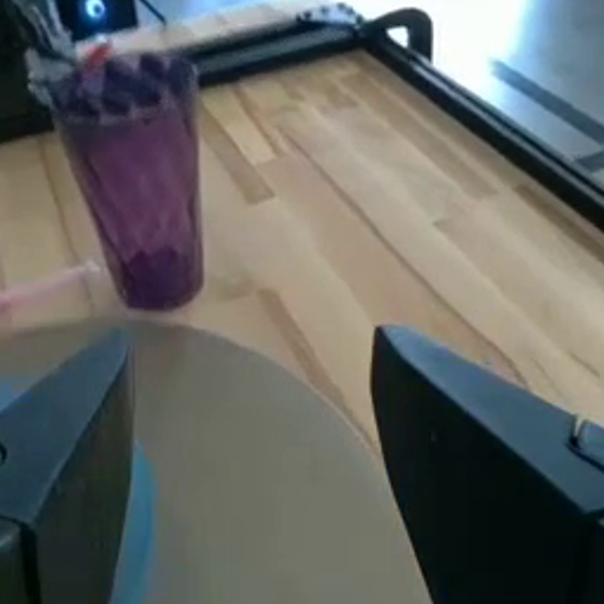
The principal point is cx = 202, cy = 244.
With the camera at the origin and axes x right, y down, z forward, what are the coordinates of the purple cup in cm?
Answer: [-3.0, -1.0, 47.5]
